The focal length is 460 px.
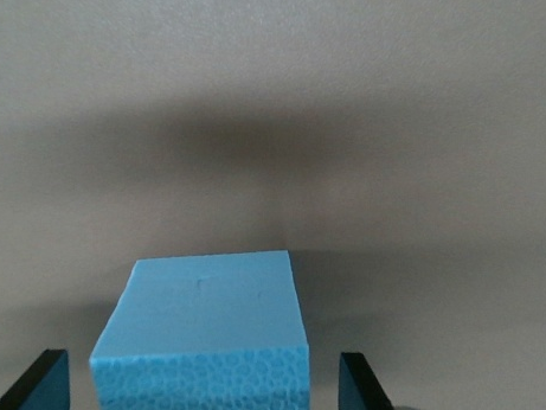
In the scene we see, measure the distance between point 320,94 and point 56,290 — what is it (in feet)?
0.419

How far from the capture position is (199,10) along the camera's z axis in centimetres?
14.5

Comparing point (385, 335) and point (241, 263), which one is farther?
point (385, 335)

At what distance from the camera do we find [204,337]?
0.127 m

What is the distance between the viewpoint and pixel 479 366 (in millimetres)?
204

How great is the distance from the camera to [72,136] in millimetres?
157

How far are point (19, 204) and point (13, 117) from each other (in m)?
0.033

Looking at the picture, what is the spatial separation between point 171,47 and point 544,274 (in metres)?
0.166

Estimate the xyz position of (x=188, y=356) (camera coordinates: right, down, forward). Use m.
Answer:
(-0.022, 0.040, 0.120)

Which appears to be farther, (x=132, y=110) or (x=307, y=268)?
(x=307, y=268)

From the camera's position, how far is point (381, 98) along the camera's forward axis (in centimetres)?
16.0

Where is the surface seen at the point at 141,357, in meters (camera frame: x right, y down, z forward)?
(-0.035, 0.040, 0.119)

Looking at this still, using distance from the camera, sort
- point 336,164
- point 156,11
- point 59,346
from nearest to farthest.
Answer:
point 156,11
point 336,164
point 59,346

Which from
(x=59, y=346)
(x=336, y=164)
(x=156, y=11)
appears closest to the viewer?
(x=156, y=11)

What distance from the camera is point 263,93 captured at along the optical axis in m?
0.157

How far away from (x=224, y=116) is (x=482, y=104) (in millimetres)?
90

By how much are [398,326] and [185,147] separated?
0.113 meters

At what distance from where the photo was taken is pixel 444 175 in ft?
0.564

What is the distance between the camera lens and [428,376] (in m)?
0.204

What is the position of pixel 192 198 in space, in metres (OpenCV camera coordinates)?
(-0.030, -0.003, 0.168)

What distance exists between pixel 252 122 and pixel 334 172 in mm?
35

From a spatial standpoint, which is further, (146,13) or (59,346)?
(59,346)

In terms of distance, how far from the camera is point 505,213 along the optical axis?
179 millimetres
